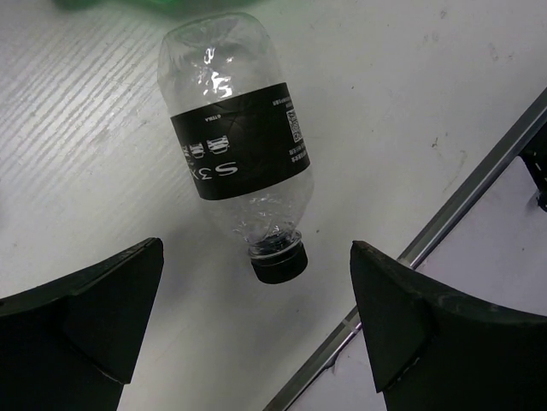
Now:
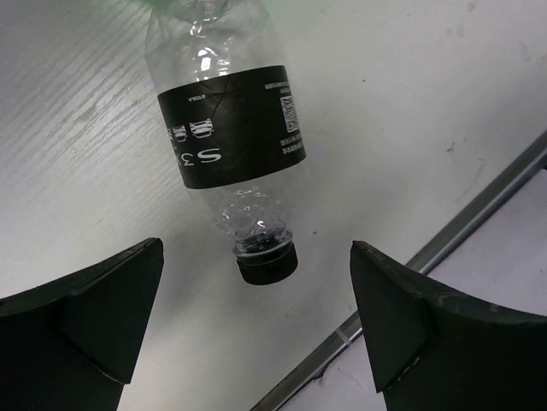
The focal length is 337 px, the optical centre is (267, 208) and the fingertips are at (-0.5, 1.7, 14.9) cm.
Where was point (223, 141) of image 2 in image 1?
[239, 155]
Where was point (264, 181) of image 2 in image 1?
[276, 189]
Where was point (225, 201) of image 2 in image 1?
[241, 209]
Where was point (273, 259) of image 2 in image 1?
[285, 259]
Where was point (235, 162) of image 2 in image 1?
[250, 174]
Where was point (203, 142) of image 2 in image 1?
[220, 157]
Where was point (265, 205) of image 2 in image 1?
[278, 210]
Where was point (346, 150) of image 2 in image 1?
[342, 152]
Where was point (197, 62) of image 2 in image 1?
[210, 85]
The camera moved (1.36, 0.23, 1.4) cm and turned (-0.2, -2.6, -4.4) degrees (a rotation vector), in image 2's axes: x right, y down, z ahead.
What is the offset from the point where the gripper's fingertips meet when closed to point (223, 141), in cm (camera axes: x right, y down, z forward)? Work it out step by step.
Match in image 1: (239, 155)
Lens distortion: small
Without the rotation = (239, 155) rotated by (0.2, 2.6, 4.4) degrees = (259, 153)
Parallax in x = 259 - 223 = 36 px
Pixels from centre = 259 - 267 = -8 px
Depth = (focal length * move right - pixels from centre * move ahead) / parallax = (337 * 1.36 - (-8) * 1.4) / 36 = (458.32 - (-11.2)) / 36 = 469.52 / 36 = 13.0 cm
Right of the camera = (x - centre x) * depth / focal length = (223 - 267) * 13.0 / 337 = -1.7 cm
Down from the camera = (y - centre y) * depth / focal length = (141 - 208) * 13.0 / 337 = -2.6 cm
Offset = (right, down, depth) - fingertips = (-1.7, -2.6, 13.0) - (-0.5, 1.7, 14.9) = (-1.2, -4.3, -1.9) cm
Between the fingers? no
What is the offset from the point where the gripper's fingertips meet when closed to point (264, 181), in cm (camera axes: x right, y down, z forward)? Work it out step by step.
Match in image 1: (276, 189)
Lens distortion: small
Without the rotation = (276, 189) rotated by (0.2, 2.6, 4.4) degrees = (293, 189)
Parallax in x = 293 - 264 = 29 px
Pixels from centre = 293 - 267 = 26 px
Depth = (focal length * move right - pixels from centre * move ahead) / parallax = (337 * 1.36 - 26 * 1.4) / 29 = (458.32 - 36.4) / 29 = 421.92 / 29 = 14.5 cm
Right of the camera = (x - centre x) * depth / focal length = (264 - 267) * 14.5 / 337 = -0.1 cm
Down from the camera = (y - centre y) * depth / focal length = (181 - 208) * 14.5 / 337 = -1.2 cm
Offset = (right, down, depth) - fingertips = (-0.1, -1.2, 14.5) - (-0.5, 1.7, 14.9) = (0.4, -2.9, -0.4) cm
Between the fingers? no
